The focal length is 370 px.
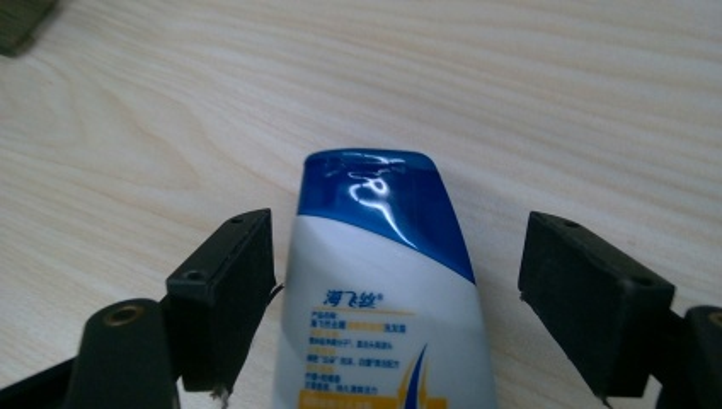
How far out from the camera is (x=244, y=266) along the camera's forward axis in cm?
7.7

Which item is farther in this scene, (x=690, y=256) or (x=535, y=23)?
(x=535, y=23)

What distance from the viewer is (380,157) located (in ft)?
0.34

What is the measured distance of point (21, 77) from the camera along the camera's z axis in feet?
0.55

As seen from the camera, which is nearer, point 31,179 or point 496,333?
point 496,333

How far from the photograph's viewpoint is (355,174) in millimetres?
102

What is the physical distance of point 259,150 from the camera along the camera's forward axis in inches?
5.74

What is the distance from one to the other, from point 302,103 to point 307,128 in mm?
12

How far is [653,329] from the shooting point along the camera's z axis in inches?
2.46

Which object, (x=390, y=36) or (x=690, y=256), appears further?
(x=390, y=36)

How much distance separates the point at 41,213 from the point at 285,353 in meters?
0.12

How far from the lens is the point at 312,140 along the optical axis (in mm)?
145

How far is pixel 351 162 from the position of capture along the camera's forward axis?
104mm

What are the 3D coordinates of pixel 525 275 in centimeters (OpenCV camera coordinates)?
(4.2, 1.8, 9.3)

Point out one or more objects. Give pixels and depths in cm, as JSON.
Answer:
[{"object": "bottle", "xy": [383, 290], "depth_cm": 9.0}]

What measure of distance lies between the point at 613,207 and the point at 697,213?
0.086ft

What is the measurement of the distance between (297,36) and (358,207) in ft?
0.33

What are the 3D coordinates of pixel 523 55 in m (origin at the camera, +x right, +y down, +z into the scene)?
(0.066, -0.060, 0.148)
